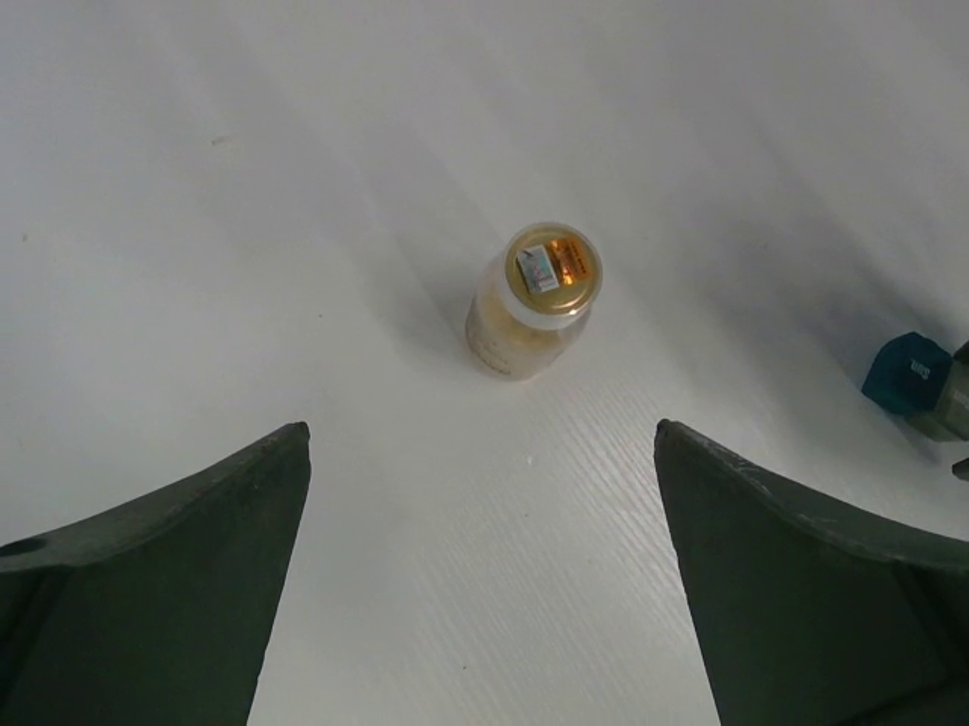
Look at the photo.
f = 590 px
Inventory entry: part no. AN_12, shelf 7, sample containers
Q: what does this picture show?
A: It's a view past two dark gripper fingers of a gold-lidded container on a white surface, with a dark teal item at the right edge.
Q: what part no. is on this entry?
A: The part no. is AN_12.
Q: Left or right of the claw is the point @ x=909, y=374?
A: right
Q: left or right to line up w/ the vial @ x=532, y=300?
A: right
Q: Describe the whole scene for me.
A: A small clear container with a gold lid stands on a plain white surface, with two stickers on the lid. A dark teal object with light markings is partly in view at the right edge. Two dark gripper fingers reach in from the bottom corners.
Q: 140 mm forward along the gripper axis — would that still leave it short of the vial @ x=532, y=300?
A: No
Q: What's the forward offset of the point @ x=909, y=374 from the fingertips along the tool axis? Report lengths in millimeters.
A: 117
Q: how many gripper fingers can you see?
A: Two.
